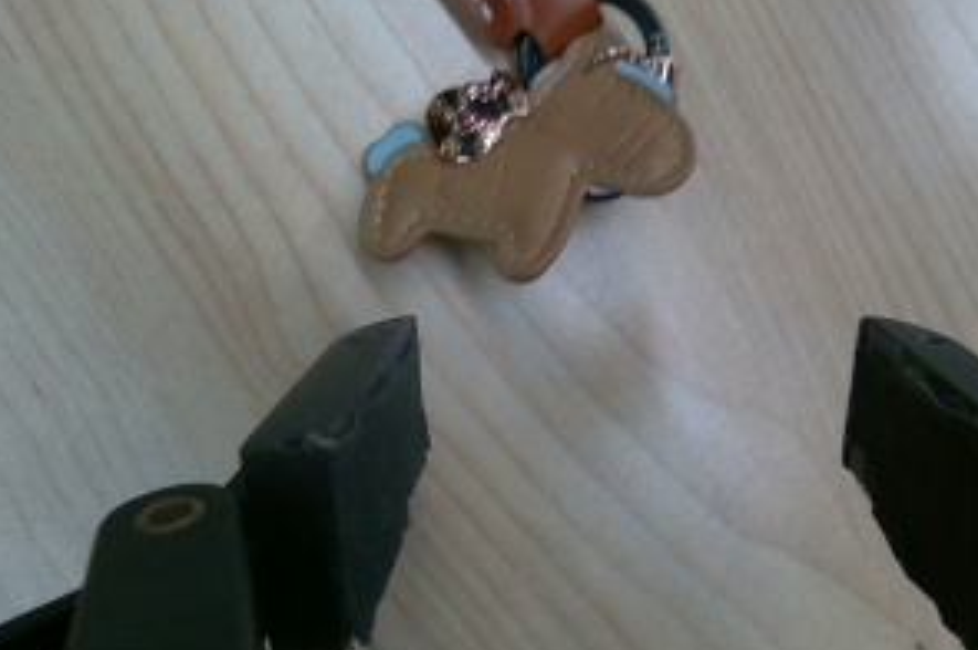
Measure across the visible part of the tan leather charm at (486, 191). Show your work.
Actual span ≈ 5.7 cm
Edges: (368, 248), (674, 103)
Apparent span = √((674 - 368)² + (248 - 103)²) = 339 px
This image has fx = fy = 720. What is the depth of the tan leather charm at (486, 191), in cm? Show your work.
Distance from the camera = focal length × actual span / apparent span = 720 × 5.7 / 339 = 12.1 cm
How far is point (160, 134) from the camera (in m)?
0.121
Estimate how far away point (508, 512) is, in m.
0.137
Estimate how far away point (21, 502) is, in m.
0.117
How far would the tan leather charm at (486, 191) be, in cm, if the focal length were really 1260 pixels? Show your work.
Distance from the camera = focal length × actual span / apparent span = 1260 × 5.7 / 339 = 21.2 cm
